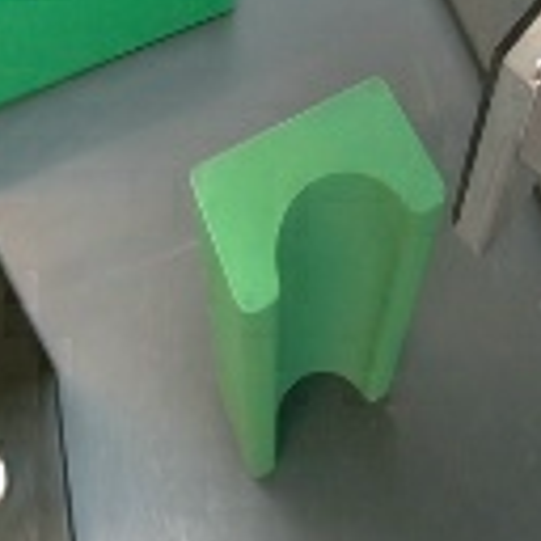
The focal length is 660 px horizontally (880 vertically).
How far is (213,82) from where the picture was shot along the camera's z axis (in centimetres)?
31.4

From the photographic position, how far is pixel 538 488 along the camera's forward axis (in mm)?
241

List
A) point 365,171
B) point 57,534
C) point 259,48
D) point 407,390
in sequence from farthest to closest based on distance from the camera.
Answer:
point 259,48 → point 407,390 → point 57,534 → point 365,171

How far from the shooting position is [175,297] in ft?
0.893

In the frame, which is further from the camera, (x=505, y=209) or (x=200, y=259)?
(x=200, y=259)

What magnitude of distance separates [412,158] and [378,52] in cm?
15.9

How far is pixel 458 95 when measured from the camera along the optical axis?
12.15 inches

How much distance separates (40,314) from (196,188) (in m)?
0.128

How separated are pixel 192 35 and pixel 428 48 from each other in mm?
119

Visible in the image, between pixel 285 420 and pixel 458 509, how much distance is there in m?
0.066

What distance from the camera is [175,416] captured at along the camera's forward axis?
25.4cm

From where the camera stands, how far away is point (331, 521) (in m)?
0.239

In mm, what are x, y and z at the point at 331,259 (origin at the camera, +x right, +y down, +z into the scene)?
(19, -3, 201)

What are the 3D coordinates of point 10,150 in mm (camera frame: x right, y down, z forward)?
(-118, -42, 301)

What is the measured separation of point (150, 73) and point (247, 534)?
16.8 centimetres

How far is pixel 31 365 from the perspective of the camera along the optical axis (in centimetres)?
24.3

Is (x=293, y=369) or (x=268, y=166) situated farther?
(x=293, y=369)

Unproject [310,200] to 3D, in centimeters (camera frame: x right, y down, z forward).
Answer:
(1.1, -1.4, 17.5)

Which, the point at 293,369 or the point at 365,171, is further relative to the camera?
the point at 293,369

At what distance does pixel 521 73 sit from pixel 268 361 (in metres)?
0.095

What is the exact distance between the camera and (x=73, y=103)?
0.310m

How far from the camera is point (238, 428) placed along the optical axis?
23.4cm

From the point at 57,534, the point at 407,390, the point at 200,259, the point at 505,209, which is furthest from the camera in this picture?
the point at 200,259
